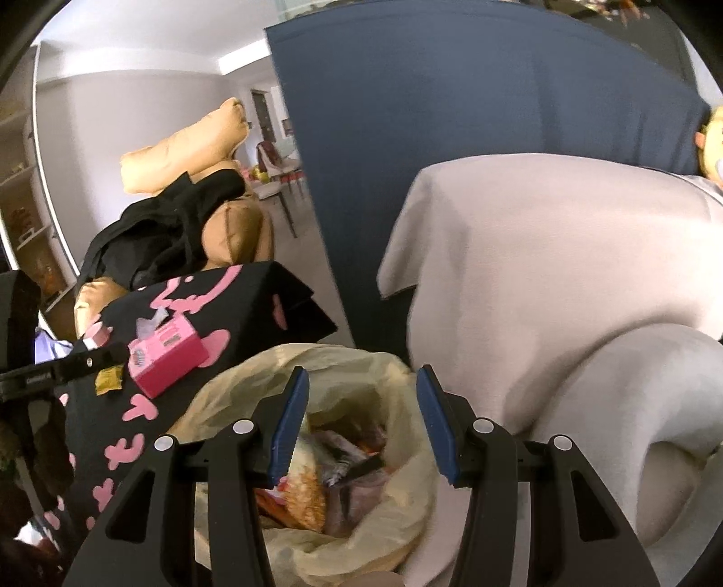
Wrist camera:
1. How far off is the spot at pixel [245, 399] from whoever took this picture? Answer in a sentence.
Measured from the camera, the spot at pixel [245, 399] is 266 mm away.
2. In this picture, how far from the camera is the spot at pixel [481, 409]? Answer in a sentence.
The camera sees the spot at pixel [481, 409] at a depth of 133 mm.
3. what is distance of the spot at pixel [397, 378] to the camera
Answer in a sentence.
The depth of the spot at pixel [397, 378] is 239 mm.
